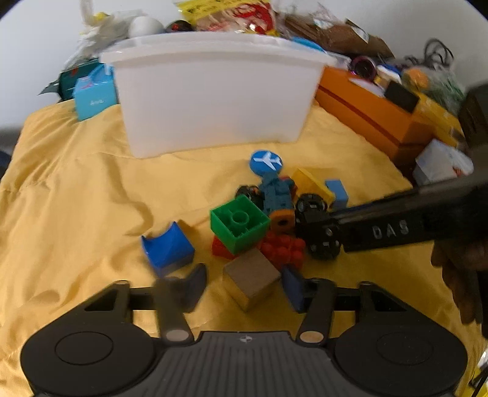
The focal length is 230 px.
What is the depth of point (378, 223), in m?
0.12
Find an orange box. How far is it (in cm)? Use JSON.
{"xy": [366, 113], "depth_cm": 34.5}
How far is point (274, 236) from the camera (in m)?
0.17
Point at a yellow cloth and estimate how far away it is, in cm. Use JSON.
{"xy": [76, 198], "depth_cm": 19.1}
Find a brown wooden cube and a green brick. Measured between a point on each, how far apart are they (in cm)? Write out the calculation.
Brown wooden cube: at (252, 282), depth ~ 14.2 cm
Green brick: at (239, 223), depth ~ 15.9 cm
Offset in the image plane ~ 3.9 cm
Depth offset = 15.9 - 14.2 = 1.7 cm
Total distance = sqrt(offset in the image plane**2 + depth offset**2) = sqrt(3.9**2 + 1.7**2) = 4.3 cm
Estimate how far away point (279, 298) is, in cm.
16.3
